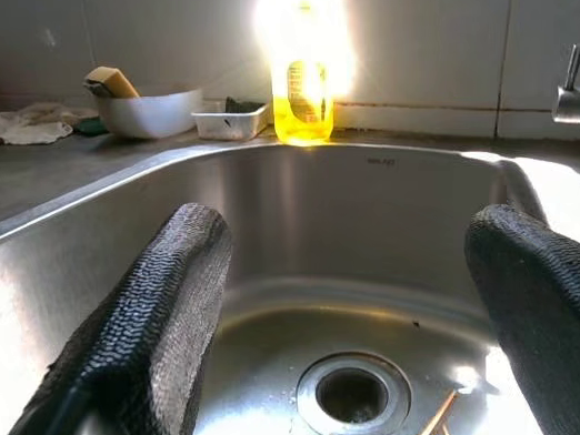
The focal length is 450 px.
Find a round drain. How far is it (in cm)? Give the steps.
Location: (352, 394)
Endpoints: (297, 398), (409, 398)
Apparent size = 409 - 297 = 112 px
Physical size ≈ 10.5 cm
Depth = focal length · physical size / apparent size = 450 · 10.5 / 112 = 42.2 cm
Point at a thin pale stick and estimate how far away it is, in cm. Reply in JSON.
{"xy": [437, 424], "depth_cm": 39.1}
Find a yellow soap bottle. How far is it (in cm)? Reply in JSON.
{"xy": [302, 87], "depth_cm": 48.3}
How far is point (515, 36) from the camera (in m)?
0.455
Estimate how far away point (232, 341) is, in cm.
48.6
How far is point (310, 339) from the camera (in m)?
0.491
